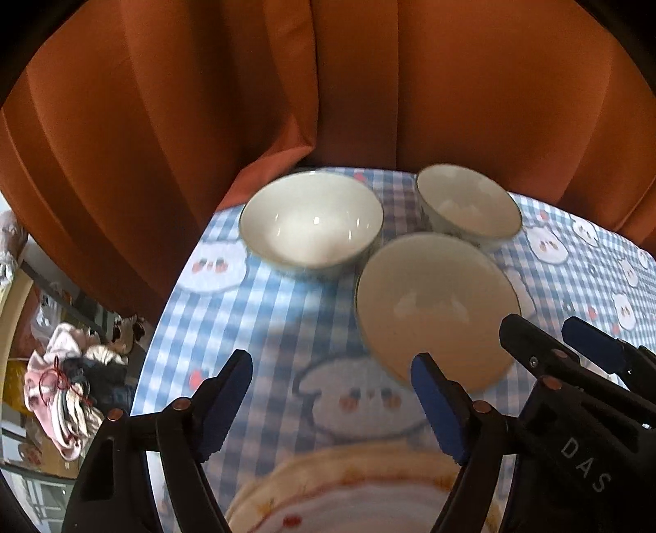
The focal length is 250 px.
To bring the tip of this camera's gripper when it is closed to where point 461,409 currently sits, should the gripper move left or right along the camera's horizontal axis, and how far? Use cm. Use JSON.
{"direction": "right", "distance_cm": 4.4}

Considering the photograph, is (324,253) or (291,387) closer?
(291,387)

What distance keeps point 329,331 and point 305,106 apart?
0.252m

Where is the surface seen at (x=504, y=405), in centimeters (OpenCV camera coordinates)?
(16.1, 10.9, 17.3)

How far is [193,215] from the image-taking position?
38.3 cm

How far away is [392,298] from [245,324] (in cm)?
13.8

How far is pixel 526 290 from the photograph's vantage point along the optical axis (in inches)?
9.35

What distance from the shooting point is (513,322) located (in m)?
0.097

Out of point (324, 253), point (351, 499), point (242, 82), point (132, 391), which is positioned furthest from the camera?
point (132, 391)

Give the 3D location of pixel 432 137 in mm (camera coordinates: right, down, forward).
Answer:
(145, -212, 291)

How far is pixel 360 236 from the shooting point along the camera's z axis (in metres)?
0.229

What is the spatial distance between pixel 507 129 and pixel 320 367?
39.7 cm

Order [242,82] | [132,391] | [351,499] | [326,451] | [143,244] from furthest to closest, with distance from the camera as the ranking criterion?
[132,391], [143,244], [242,82], [326,451], [351,499]

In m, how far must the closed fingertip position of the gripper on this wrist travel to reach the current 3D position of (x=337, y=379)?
0.082

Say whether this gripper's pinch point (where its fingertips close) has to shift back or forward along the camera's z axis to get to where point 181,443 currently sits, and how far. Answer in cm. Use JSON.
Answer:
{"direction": "back", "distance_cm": 7.9}

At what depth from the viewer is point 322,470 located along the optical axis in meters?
0.127

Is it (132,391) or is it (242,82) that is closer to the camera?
(242,82)

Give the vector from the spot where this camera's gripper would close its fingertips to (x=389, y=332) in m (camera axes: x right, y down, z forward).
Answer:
(0.043, -0.001, 0.048)

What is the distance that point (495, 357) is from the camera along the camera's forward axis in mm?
142

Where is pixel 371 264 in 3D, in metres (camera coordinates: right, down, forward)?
(0.028, -0.016, 0.173)

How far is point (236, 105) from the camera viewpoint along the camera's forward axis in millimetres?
304

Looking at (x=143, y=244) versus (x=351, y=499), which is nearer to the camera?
(x=351, y=499)

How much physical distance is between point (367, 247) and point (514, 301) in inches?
4.78

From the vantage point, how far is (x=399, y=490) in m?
0.112

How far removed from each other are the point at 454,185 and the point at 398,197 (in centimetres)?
8.5

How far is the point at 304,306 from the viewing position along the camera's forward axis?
0.239 m

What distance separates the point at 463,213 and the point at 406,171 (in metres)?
0.141
